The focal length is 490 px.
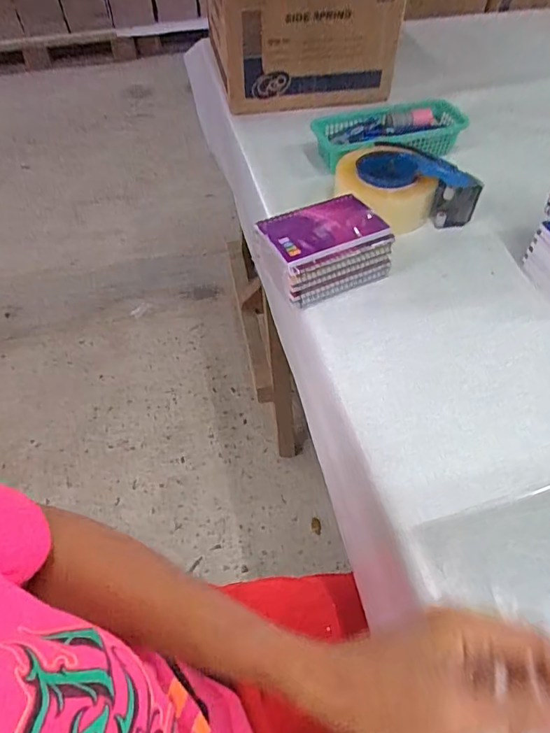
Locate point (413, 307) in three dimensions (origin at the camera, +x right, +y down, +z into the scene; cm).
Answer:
(15.1, -6.5, 53.7)

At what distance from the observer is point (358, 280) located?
54.3cm

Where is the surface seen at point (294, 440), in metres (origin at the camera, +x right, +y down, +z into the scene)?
(0.051, 0.190, 1.266)

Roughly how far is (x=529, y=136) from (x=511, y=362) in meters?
0.382

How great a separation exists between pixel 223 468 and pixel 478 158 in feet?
2.960

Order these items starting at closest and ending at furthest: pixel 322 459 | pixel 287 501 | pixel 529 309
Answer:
pixel 322 459, pixel 529 309, pixel 287 501

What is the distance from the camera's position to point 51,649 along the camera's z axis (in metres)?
0.212

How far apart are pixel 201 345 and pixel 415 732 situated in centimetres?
127.6

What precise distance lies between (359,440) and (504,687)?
0.228m

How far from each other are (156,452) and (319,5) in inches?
39.54

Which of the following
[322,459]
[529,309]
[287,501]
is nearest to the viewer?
[322,459]

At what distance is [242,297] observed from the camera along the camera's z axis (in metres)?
1.302

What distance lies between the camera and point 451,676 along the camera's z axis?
24.3 centimetres

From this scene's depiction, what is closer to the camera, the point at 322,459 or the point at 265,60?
the point at 322,459

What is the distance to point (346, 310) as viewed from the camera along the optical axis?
0.536m

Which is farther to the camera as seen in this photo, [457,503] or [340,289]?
[340,289]

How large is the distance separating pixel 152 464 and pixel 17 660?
1.086m

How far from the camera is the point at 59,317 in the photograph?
1507mm

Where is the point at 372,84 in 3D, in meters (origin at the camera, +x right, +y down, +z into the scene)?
(0.149, -0.430, 0.750)

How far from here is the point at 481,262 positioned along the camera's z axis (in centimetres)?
57.1

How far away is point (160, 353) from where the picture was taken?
1.441m

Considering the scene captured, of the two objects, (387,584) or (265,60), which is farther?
(265,60)

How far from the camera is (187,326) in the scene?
1.494 meters
